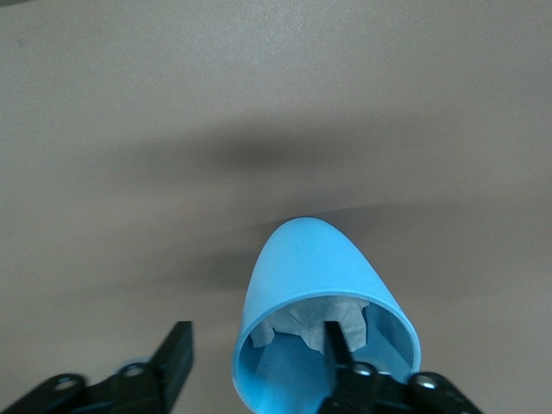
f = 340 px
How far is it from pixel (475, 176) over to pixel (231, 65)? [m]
0.171 meters
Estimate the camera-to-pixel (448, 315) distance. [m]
0.260 meters
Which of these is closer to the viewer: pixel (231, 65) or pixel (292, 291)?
pixel (292, 291)
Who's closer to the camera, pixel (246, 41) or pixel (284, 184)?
pixel (246, 41)
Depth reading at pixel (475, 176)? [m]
0.219 meters
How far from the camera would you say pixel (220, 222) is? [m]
0.226 meters
